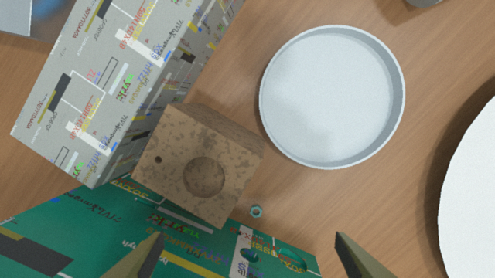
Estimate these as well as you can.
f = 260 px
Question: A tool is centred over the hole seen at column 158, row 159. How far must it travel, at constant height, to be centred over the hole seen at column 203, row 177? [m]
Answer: 0.028

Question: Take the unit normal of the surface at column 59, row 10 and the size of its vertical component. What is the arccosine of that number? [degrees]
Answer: 90

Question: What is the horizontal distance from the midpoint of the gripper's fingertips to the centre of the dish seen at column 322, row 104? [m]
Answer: 0.079

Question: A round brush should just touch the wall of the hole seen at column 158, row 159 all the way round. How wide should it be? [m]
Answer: 0.004

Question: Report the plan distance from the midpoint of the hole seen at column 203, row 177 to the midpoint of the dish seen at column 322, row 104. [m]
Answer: 0.093

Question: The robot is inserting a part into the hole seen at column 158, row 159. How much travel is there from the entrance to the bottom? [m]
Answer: 0.006

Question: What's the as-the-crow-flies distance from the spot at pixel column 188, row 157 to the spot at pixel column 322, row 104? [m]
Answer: 0.118

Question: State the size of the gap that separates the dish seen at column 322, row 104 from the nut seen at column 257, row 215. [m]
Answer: 0.052

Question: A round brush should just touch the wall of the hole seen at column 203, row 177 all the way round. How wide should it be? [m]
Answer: 0.025

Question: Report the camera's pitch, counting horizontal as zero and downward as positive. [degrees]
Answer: 80

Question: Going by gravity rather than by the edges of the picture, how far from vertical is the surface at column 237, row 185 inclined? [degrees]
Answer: 90

